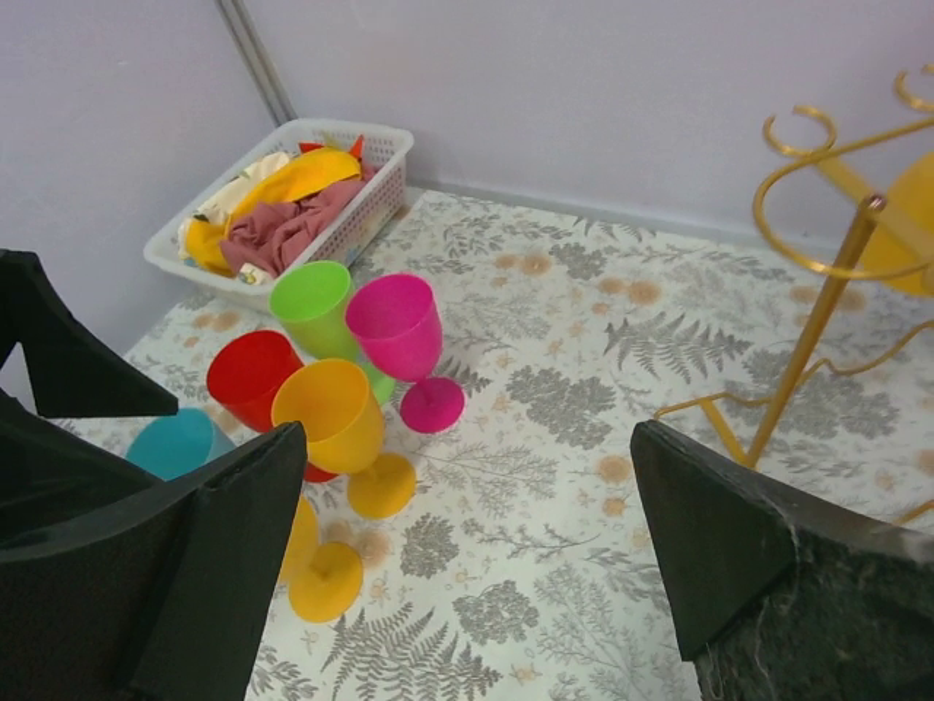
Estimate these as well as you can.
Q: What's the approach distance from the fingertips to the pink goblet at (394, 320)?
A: 31.7 cm
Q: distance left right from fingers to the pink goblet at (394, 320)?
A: Left: 7.9 cm
